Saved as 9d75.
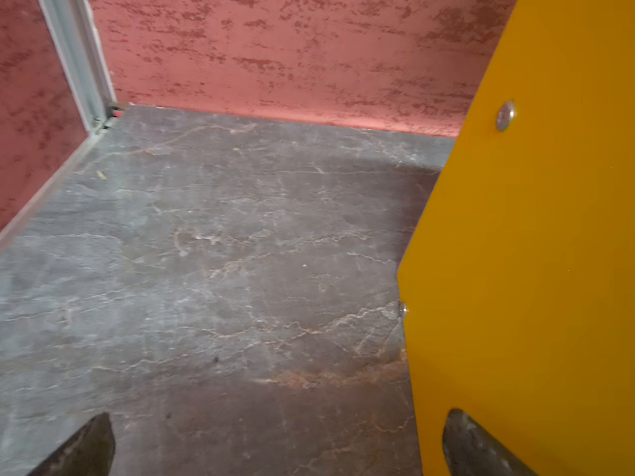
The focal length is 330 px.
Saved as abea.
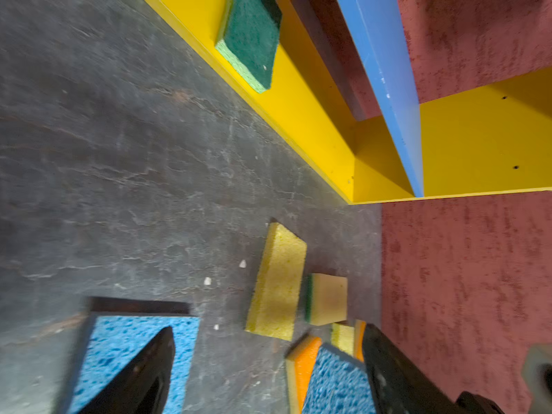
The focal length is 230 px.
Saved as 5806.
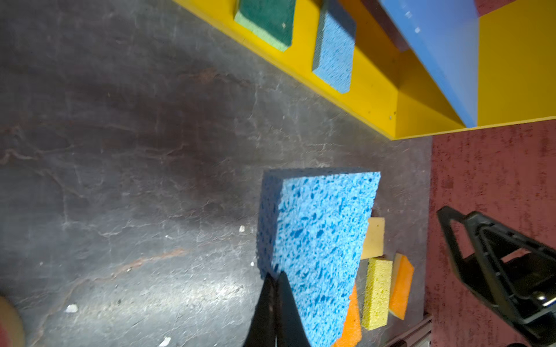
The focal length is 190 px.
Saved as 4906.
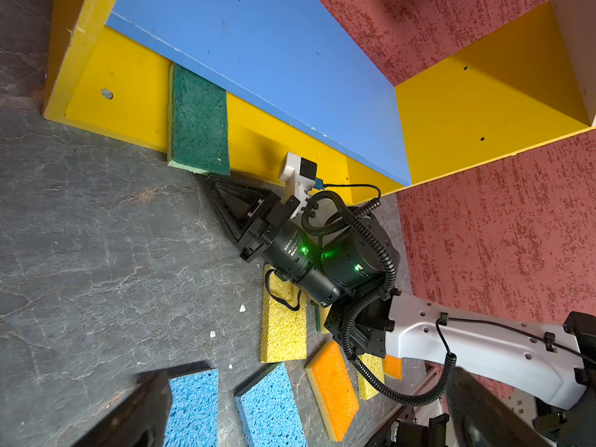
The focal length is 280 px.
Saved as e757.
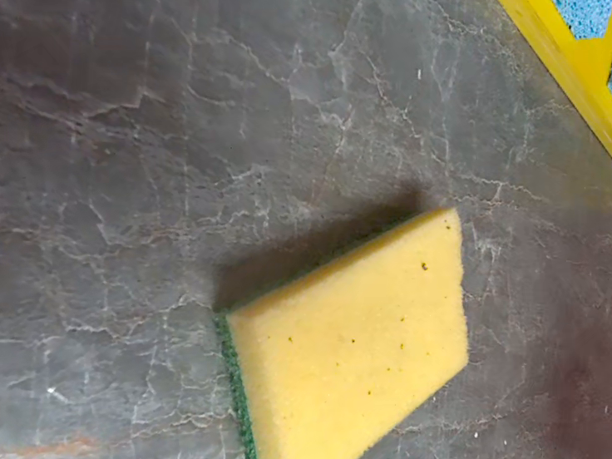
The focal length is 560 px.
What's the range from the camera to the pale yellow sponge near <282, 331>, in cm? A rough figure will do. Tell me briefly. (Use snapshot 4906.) About 38 centimeters from the camera.
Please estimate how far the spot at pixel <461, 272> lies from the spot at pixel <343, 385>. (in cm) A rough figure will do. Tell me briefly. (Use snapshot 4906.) Close to 52 centimeters.
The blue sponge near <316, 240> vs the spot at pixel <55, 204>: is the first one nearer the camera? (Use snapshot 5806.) yes
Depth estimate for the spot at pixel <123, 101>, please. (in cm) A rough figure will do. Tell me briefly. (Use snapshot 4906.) 29 centimeters or so.
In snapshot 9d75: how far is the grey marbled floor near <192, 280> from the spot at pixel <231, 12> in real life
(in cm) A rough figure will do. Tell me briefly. Close to 29 centimeters.
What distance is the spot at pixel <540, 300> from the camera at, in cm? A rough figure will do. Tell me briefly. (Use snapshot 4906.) Close to 65 centimeters.
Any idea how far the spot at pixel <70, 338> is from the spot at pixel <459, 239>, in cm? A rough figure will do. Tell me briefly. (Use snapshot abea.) ~85 centimeters
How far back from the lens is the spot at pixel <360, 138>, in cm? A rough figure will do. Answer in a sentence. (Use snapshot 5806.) It's 38 centimeters away.
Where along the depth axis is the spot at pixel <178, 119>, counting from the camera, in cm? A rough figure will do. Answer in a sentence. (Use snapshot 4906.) The spot at pixel <178, 119> sits about 32 centimeters away.
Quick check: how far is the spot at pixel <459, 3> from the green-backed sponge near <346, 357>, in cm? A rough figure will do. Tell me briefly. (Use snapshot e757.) Around 16 centimeters.
